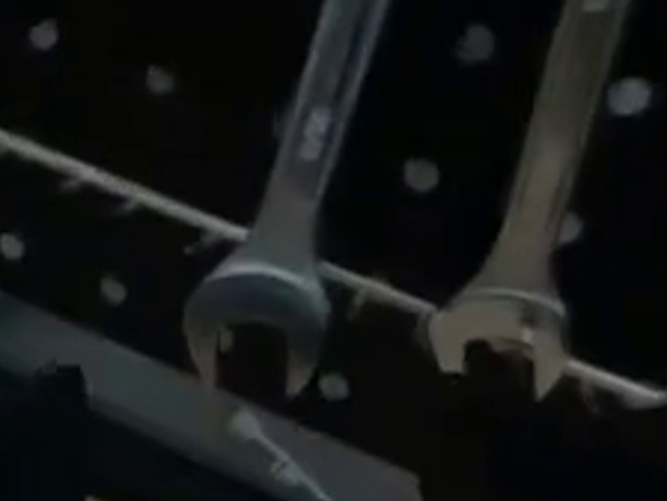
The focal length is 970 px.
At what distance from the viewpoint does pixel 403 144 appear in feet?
0.729

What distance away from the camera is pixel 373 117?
221 mm

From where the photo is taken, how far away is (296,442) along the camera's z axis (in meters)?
0.271

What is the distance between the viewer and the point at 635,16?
0.200 m

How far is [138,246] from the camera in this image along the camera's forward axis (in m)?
0.252

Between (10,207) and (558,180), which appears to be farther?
(10,207)

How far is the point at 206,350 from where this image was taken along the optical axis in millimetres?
198

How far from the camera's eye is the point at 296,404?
0.263 metres

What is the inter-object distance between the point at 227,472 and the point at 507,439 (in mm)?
193

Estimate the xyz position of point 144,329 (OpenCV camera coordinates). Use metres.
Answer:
(-0.053, 0.022, 0.264)

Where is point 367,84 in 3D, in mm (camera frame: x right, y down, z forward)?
(7, -36, 218)

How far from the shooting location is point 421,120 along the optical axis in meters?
0.219

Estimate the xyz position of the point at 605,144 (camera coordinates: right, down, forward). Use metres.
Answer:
(0.055, -0.022, 0.213)

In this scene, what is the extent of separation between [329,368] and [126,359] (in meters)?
0.059

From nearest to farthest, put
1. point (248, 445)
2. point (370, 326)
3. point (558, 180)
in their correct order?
point (558, 180), point (370, 326), point (248, 445)

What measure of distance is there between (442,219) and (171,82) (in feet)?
0.232

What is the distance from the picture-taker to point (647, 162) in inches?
8.38

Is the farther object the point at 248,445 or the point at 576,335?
the point at 248,445

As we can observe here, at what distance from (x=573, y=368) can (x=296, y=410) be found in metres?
0.072

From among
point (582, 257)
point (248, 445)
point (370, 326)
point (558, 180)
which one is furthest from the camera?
point (248, 445)

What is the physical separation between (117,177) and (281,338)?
0.235 feet

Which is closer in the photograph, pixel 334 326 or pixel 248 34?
pixel 248 34

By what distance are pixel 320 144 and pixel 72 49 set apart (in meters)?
0.078
